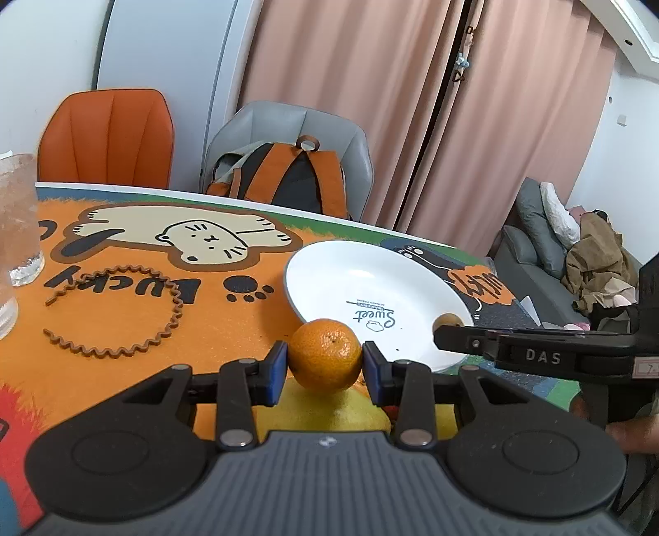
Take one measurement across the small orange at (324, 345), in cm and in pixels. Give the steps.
Real span ≈ 3.4 cm
Opposite edges: (324, 318), (324, 393)
Apparent span = 393 - 318 = 75 px
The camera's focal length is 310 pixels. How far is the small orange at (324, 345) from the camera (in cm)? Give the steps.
Depth = focal length × real span / apparent span = 310 × 3.4 / 75 = 14.1 cm
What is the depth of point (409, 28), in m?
1.133
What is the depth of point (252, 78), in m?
1.221
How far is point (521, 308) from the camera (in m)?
0.461
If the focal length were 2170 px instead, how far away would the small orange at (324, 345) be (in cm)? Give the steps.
Depth = focal length × real span / apparent span = 2170 × 3.4 / 75 = 98.4 cm
